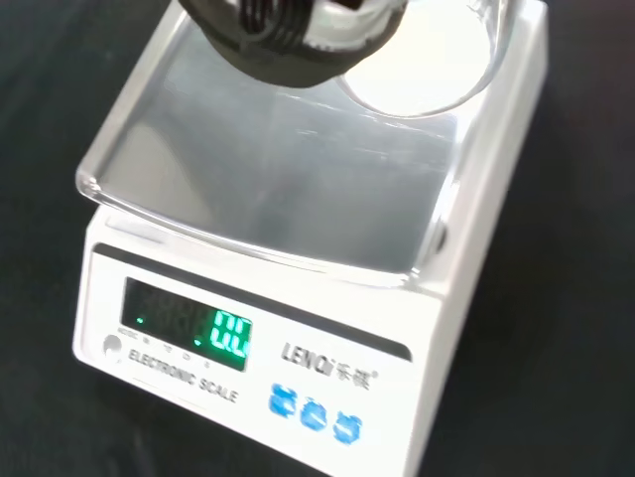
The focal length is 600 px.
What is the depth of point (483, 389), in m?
0.28
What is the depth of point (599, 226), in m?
0.30
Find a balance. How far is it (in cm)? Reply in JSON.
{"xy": [288, 234], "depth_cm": 28.6}
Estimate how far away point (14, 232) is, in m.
0.41
